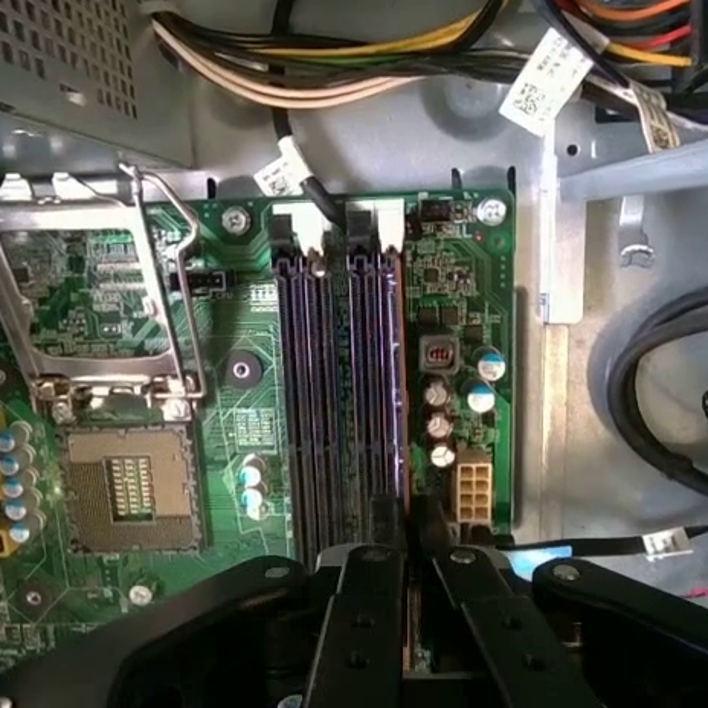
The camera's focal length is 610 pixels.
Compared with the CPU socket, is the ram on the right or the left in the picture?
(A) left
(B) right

(B) right

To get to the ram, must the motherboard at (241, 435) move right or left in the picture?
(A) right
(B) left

(A) right

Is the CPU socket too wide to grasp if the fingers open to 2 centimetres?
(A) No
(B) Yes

(B) Yes

